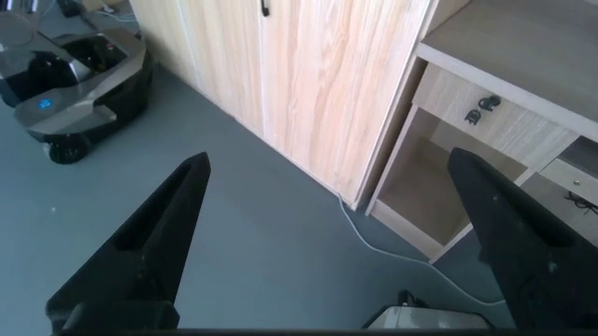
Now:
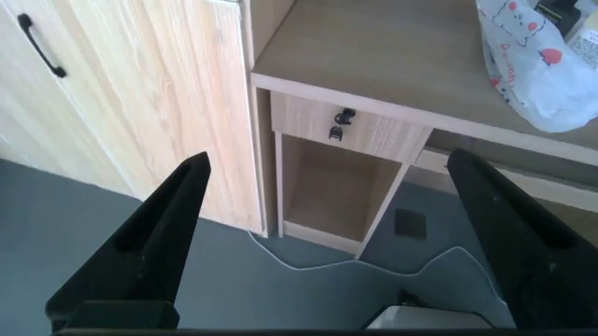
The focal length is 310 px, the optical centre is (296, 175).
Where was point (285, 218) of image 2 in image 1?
[379, 197]
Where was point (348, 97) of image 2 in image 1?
[501, 83]
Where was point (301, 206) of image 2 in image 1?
[397, 192]
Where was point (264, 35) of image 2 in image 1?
[441, 16]
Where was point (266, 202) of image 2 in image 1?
[372, 172]
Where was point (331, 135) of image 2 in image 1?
[467, 118]
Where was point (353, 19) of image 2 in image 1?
[526, 25]
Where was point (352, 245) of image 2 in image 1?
[433, 246]
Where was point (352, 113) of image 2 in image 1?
[498, 101]
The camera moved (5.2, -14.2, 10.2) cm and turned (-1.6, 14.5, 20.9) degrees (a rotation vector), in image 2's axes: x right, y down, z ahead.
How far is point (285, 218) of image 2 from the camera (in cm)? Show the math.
Same point in image 1: (379, 197)
Lens distortion: small
With the camera's turn undone = (379, 197) rotated by (1.6, -14.5, -20.9) degrees = (301, 172)
Shift in y = 172 − 218 = -46 px
Pixels from centre = 172 − 175 = -3 px
Depth = (focal length × move down − pixels from centre × move ahead) ÷ shift = (310 × (-14.2) − (-3) × 10.2) ÷ (-46) = (-4402 − (-30.6)) ÷ (-46) = -4371.4 ÷ (-46) = 95.0 cm
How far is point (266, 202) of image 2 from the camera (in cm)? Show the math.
Same point in image 1: (372, 172)
Lens distortion: small
With the camera's turn undone = (372, 172) rotated by (1.6, -14.5, -20.9) degrees = (286, 151)
Shift in y = 151 − 202 = -51 px
Pixels from centre = 151 − 175 = -24 px
Depth = (focal length × move down − pixels from centre × move ahead) ÷ shift = (310 × (-14.2) − (-24) × 10.2) ÷ (-51) = (-4402 − (-244.8)) ÷ (-51) = -4157.2 ÷ (-51) = 81.5 cm
